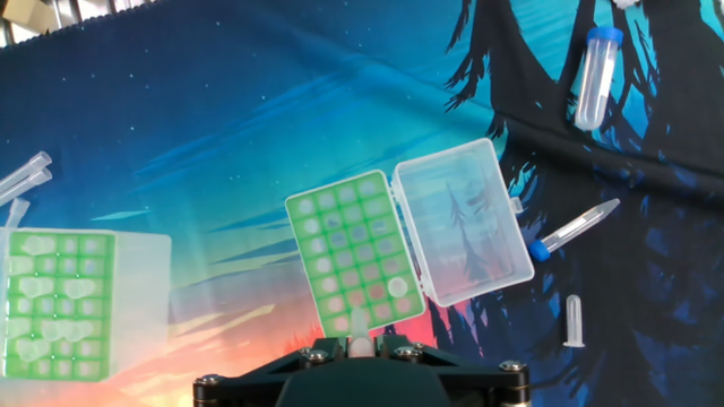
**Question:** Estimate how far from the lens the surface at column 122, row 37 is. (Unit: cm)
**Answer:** 56.8 centimetres

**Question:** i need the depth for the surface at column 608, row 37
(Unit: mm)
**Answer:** 529 millimetres

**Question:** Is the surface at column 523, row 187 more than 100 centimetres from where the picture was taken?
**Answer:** No

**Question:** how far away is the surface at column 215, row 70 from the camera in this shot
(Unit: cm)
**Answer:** 56.4 centimetres

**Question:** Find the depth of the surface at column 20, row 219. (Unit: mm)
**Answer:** 561 millimetres

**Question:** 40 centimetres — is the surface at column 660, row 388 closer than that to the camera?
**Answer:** No

